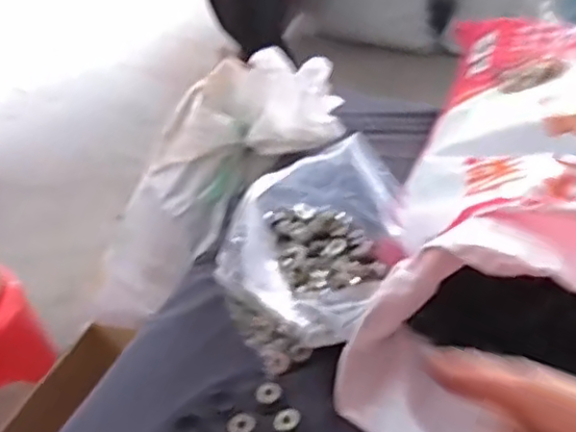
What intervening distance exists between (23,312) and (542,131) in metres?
0.814

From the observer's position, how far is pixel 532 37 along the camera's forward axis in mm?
1041

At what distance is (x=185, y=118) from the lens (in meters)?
0.931

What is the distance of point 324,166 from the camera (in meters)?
0.633

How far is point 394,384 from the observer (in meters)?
0.571

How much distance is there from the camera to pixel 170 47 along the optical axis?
2.125 m

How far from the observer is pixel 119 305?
1079mm

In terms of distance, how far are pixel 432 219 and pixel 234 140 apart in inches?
15.64

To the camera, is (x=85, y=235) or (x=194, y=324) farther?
(x=85, y=235)

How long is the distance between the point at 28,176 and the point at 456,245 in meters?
1.775

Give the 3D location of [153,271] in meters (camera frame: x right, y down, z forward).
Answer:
(-0.204, 0.086, 0.994)

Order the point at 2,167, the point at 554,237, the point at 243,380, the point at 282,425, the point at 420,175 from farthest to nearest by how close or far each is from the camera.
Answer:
the point at 2,167
the point at 420,175
the point at 243,380
the point at 282,425
the point at 554,237

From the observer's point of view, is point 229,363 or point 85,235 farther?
point 85,235

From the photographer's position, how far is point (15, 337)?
1.025m

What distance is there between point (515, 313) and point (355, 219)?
205mm

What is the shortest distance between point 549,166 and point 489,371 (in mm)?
486

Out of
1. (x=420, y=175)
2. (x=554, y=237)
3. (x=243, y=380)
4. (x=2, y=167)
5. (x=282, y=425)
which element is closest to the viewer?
(x=554, y=237)

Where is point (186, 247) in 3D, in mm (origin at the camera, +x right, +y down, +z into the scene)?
(-143, 46, 929)

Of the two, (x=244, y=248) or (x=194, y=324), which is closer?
(x=244, y=248)

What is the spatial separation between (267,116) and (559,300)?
1.472 feet

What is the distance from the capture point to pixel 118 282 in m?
1.111

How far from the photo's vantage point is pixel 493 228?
549 mm

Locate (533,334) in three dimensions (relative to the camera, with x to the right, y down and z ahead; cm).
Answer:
(25.6, 12.4, 65.6)
